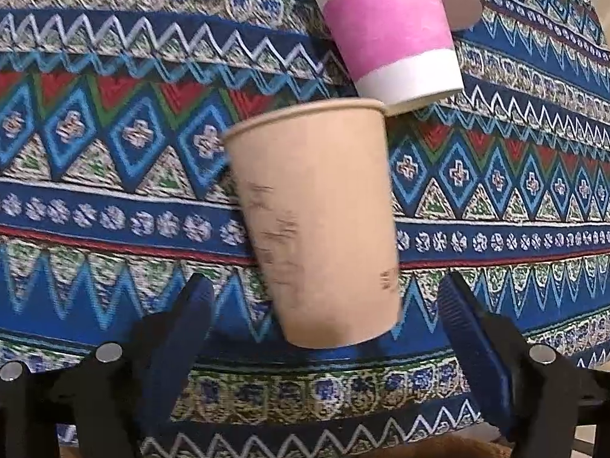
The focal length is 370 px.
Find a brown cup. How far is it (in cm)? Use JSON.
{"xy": [311, 173], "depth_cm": 12.5}
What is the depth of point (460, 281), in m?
0.107
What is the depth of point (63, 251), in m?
0.140
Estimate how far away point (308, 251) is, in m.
0.129
